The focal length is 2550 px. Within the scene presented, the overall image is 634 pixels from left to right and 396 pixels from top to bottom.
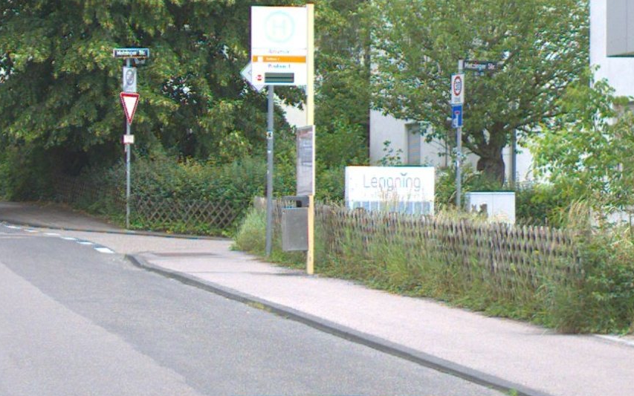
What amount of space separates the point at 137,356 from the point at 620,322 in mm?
4394

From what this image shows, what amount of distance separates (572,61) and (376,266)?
28.1 m

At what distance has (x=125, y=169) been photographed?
62.2 m

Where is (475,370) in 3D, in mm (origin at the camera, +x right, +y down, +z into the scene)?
(1183, 1281, 19111)

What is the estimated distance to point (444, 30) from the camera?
59910mm

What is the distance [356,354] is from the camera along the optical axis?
21.2 m

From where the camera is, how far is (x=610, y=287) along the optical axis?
21966 mm

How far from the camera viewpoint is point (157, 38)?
60423mm

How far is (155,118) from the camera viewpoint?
59.3m

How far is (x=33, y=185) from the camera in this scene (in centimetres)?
6759

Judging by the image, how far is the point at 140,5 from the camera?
199ft

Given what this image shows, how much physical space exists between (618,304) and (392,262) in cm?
922

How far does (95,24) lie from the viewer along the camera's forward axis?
60.8 metres

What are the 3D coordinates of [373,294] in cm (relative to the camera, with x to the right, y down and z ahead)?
(64, 109, 2891)

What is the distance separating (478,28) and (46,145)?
11.1m

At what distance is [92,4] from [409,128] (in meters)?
15.2

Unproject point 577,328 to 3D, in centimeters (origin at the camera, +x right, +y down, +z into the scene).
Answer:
(226, 112, 2207)

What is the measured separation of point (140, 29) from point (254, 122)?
11.5ft
